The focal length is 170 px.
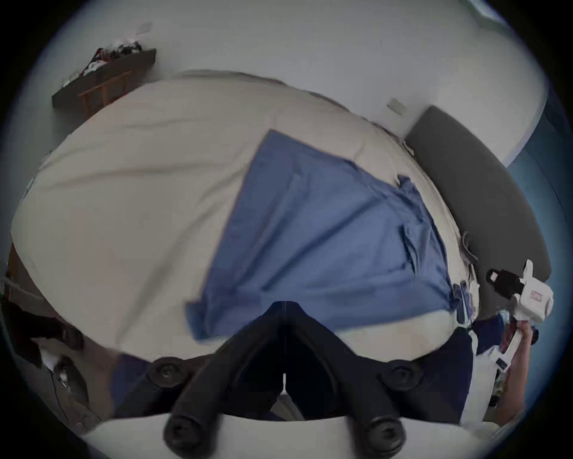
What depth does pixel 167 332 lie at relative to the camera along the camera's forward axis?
0.142 m

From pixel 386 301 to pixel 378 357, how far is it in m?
0.107

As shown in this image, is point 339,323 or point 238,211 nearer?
point 339,323

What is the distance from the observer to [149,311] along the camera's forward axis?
14.6 centimetres

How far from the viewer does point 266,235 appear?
0.258m

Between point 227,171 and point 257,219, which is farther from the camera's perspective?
point 227,171

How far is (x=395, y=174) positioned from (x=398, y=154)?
1.375ft

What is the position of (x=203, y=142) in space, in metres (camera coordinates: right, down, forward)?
(-0.195, -0.205, 0.331)

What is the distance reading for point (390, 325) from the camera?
24.2 cm

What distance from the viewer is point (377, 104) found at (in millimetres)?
1000

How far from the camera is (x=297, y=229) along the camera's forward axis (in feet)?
0.927

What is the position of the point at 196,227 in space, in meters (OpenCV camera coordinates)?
(-0.131, -0.004, 0.225)

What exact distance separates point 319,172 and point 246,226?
243 millimetres

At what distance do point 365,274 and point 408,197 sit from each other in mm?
422

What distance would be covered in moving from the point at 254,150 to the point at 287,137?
14.4 cm

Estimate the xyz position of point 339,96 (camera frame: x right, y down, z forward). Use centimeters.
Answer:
(40.6, -103.3, 101.0)

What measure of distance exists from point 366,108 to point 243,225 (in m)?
1.455

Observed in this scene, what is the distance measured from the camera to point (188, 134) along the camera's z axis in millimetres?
333

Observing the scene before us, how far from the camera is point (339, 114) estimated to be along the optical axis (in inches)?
33.41

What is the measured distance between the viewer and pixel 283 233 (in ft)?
0.884

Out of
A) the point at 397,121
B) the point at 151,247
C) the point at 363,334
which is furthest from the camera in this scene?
the point at 397,121

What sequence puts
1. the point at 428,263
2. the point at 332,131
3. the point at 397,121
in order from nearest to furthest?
the point at 428,263 < the point at 332,131 < the point at 397,121

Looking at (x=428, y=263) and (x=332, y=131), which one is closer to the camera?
(x=428, y=263)
